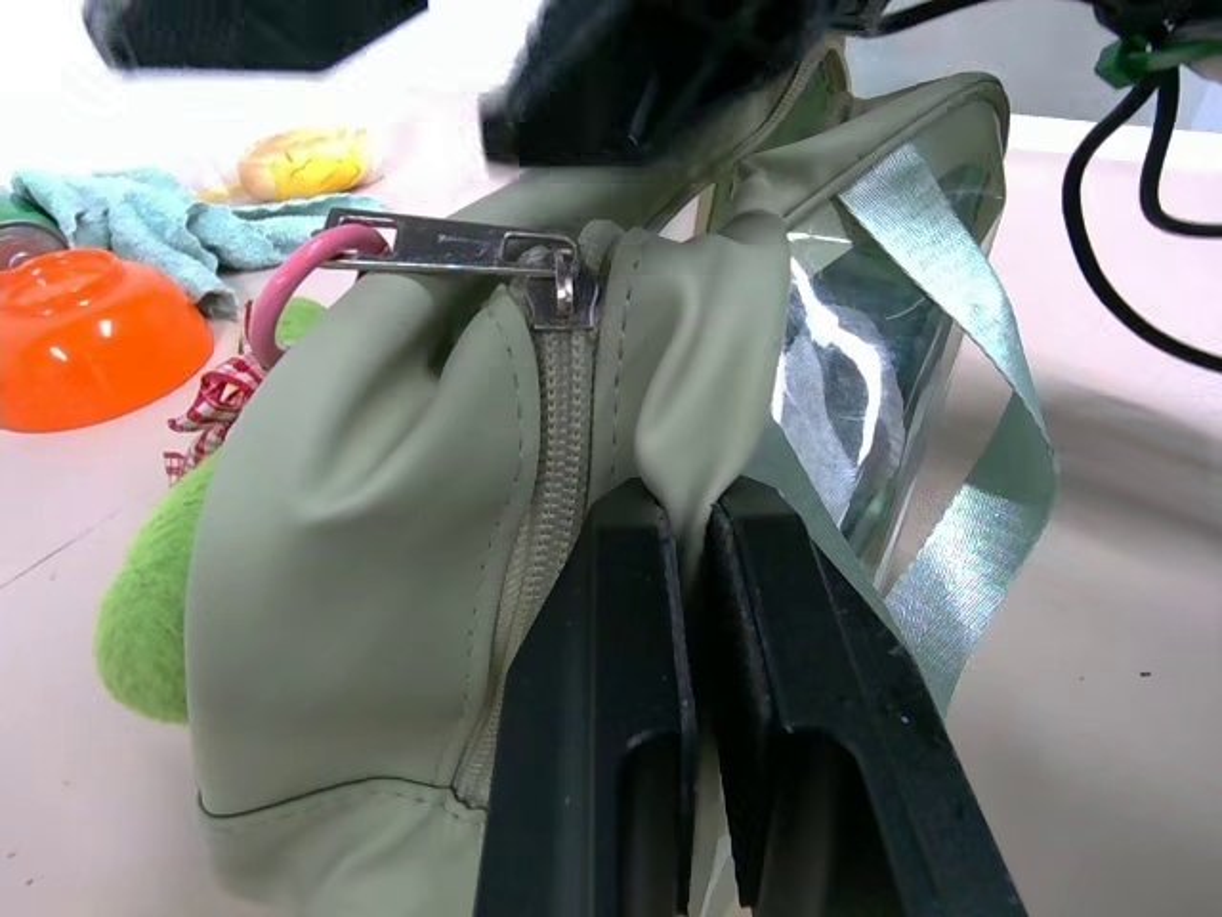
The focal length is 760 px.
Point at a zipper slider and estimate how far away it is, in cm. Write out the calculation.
Location: (426, 247)
Endpoints: (347, 254), (596, 289)
Size in pixels = sqrt((596 - 347)^2 + (289 - 254)^2) = 251 px
Real size: about 3.3 cm
Depth = focal length * real size / size in pixels = 760 * 3.3 / 251 = 10.0 cm
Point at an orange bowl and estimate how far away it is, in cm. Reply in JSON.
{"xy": [100, 333], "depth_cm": 34.0}
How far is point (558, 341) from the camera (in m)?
0.09
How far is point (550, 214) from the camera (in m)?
0.11
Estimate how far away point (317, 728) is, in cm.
9.6
